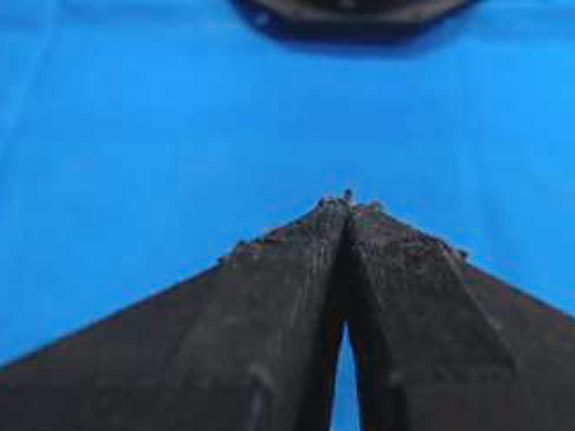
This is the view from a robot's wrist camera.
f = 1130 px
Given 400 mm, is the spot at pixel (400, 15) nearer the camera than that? no
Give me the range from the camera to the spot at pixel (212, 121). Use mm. About 675 mm from the camera.
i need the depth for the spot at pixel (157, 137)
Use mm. That's 662 mm.
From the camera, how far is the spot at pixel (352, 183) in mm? Estimated at 619 mm.
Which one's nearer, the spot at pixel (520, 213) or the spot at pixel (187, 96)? Should be the spot at pixel (520, 213).
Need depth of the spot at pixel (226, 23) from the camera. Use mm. Maybe 780 mm.
